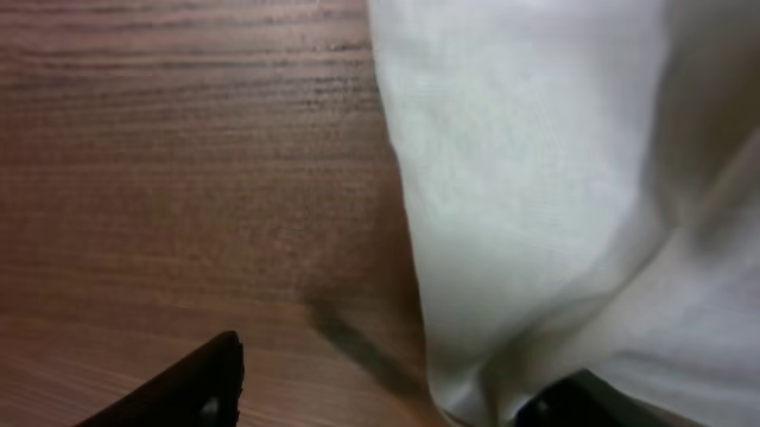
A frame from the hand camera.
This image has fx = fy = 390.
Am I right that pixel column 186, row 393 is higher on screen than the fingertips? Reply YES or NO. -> NO
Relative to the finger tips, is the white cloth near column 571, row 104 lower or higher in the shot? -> higher
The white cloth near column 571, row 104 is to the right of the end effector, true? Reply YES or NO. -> YES
